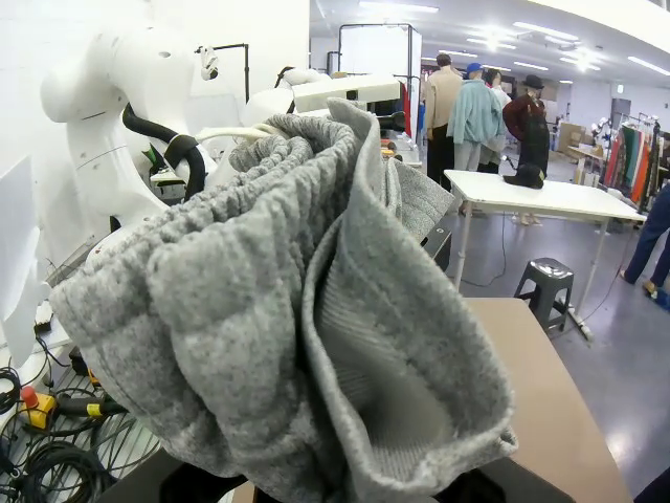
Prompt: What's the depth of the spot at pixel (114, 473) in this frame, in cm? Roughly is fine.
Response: Approximately 56 cm

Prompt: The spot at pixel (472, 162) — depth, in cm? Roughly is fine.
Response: Approximately 379 cm

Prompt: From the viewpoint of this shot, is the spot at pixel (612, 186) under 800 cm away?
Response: Yes

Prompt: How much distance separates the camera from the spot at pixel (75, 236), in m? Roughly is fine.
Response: Approximately 2.80 m

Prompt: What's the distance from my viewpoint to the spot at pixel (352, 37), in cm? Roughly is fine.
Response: Approximately 421 cm

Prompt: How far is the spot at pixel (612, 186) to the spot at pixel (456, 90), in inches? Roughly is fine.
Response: Approximately 99 in

